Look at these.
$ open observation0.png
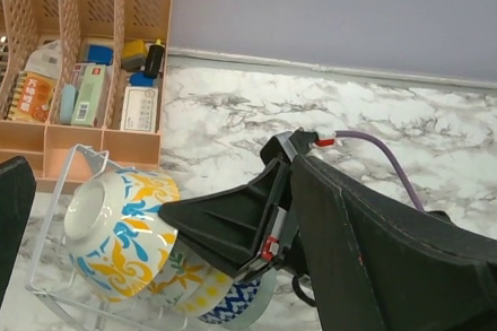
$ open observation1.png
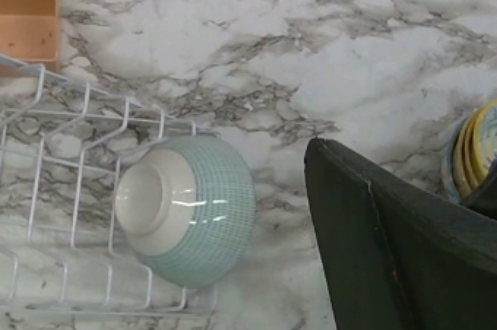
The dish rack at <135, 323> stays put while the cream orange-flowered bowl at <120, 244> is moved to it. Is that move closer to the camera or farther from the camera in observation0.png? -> farther
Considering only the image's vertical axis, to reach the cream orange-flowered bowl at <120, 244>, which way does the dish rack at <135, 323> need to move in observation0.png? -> up
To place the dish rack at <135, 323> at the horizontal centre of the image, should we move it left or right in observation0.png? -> right
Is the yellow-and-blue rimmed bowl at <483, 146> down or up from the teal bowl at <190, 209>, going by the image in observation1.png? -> up
